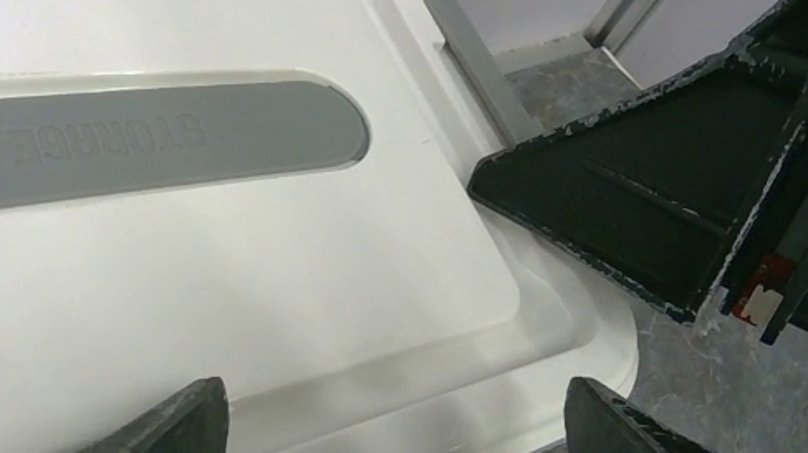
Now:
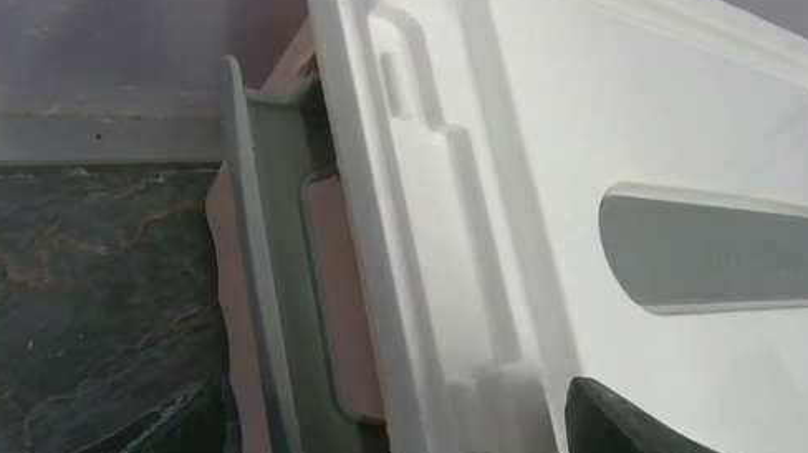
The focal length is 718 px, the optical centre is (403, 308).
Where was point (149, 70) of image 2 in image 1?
out of view
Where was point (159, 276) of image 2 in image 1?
out of view
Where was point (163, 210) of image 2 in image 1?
out of view
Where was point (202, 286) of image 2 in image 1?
out of view
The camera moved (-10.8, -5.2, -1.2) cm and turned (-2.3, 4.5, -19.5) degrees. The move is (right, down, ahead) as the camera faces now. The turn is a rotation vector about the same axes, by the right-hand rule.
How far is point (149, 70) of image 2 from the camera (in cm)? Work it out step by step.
Match in image 1: out of view, so can't triangulate
Estimated depth ≈ 27.0 cm
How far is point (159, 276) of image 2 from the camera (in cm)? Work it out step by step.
Match in image 1: out of view, so can't triangulate
Estimated depth ≈ 27.4 cm
